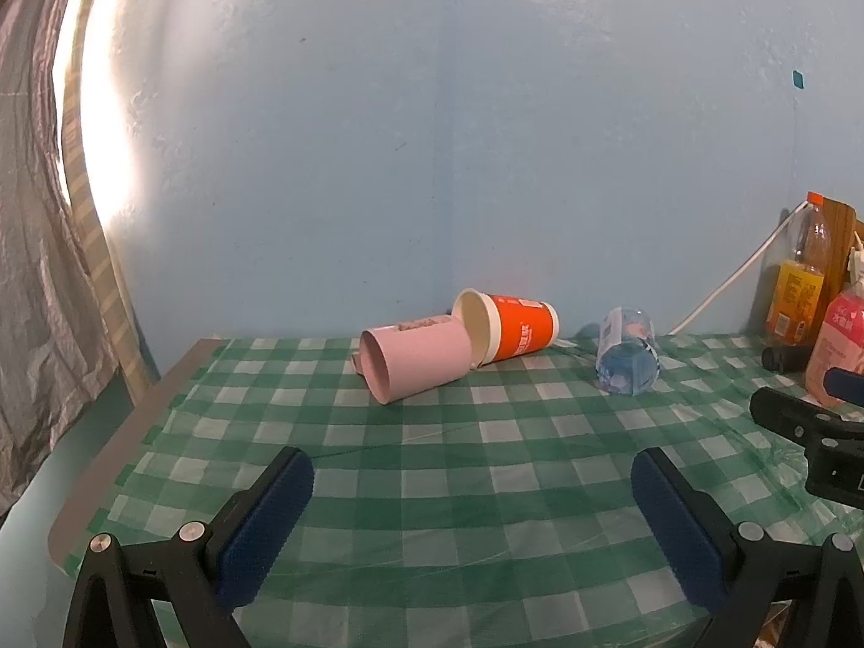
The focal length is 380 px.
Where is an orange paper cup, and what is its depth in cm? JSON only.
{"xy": [502, 326], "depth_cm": 40.7}
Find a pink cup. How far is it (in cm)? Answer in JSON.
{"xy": [422, 354], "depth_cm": 35.3}
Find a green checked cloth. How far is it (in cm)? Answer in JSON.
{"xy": [471, 557], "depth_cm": 22.1}
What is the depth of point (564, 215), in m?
0.449
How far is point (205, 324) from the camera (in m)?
0.464
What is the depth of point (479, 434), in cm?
33.7
